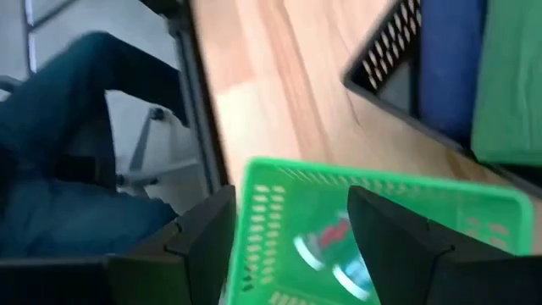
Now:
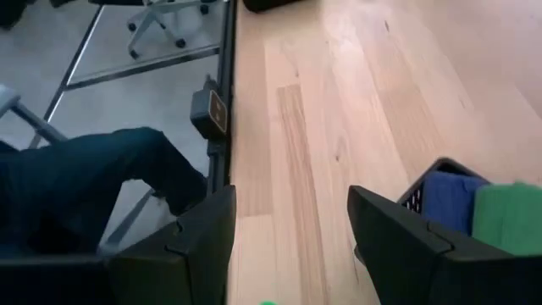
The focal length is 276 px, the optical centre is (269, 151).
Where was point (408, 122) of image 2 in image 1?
out of view
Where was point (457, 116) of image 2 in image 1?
out of view
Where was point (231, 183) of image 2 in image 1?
[203, 58]
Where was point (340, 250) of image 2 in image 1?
[334, 94]
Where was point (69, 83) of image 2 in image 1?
[31, 23]
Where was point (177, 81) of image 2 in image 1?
out of view
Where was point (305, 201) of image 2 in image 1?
[286, 53]
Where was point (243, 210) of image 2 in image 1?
[223, 83]
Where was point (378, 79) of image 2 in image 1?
out of view
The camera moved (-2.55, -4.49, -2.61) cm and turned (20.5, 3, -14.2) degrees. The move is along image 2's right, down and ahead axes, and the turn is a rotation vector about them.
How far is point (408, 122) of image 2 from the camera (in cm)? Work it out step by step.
Same point in image 1: out of view, so can't triangulate
Depth ~ 31.2 cm
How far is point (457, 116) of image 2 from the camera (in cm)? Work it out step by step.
Same point in image 1: out of view, so can't triangulate
Depth ~ 30.2 cm
